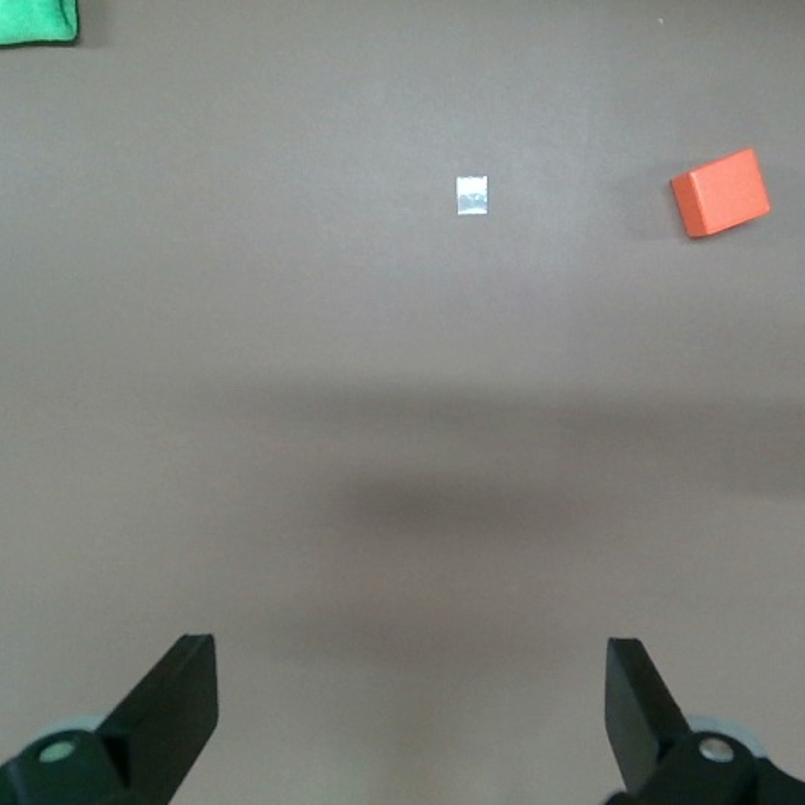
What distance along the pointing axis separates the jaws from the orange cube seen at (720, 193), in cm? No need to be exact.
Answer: 34
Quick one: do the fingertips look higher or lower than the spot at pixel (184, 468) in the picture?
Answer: lower
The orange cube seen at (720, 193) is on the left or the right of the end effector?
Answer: right
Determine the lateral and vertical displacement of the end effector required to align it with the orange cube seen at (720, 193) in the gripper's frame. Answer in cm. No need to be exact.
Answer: right: 21; up: 19
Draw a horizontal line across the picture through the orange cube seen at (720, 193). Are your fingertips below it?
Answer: yes
